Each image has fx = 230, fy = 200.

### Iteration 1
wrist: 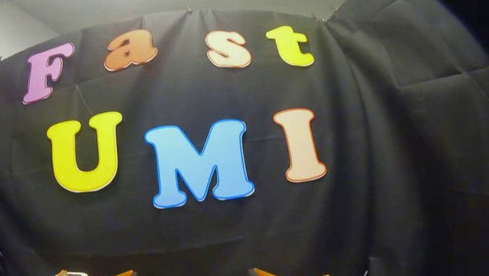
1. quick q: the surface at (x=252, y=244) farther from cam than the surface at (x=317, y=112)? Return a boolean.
False
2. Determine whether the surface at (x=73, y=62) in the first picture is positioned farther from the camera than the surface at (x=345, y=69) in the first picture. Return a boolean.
False

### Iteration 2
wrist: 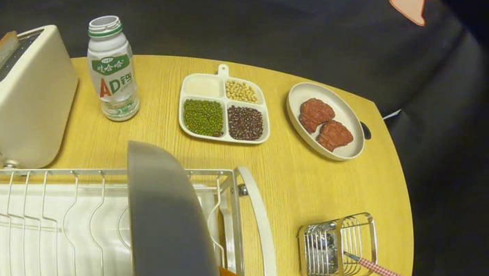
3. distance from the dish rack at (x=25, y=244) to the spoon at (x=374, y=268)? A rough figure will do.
Approximately 483 millimeters
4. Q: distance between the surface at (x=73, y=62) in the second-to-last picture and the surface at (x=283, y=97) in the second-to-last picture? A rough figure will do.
Approximately 852 millimeters
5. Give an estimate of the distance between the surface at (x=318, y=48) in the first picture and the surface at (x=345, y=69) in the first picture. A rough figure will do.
Approximately 162 millimeters
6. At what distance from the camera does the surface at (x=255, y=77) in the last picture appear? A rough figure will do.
Approximately 494 millimeters
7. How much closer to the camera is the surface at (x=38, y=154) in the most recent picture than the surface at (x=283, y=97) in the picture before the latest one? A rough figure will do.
636 millimeters
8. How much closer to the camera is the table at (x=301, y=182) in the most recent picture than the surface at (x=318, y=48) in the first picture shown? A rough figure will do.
559 millimeters
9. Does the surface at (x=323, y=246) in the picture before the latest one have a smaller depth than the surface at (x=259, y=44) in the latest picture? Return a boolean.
False
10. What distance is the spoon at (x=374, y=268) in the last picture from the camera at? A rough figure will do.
Approximately 217 millimeters
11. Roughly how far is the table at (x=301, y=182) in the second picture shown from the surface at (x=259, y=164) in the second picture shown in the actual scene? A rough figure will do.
Approximately 82 millimeters
